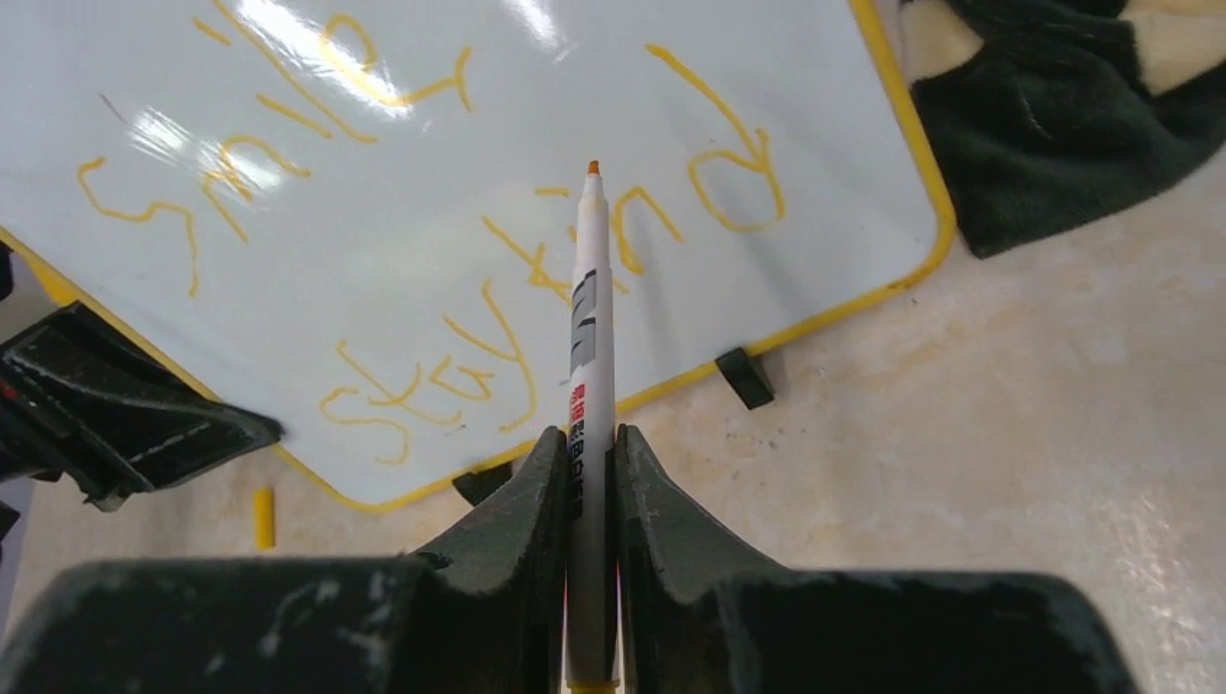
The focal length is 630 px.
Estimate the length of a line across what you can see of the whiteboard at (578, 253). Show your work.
Physical size ≈ 39.0 cm
Opposite edges: (31, 253), (940, 253)
Apparent size = 940 − 31 = 909 px
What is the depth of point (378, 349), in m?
0.29
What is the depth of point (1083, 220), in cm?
24.3
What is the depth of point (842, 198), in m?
0.23
